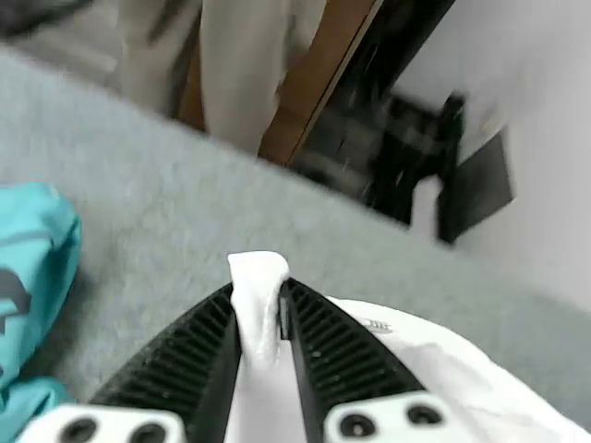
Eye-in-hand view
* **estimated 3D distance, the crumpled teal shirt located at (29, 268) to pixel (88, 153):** 18.0 cm
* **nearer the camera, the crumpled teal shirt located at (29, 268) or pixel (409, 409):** Pixel (409, 409)
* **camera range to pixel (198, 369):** 9.1 cm
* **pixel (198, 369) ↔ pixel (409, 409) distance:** 4.4 cm
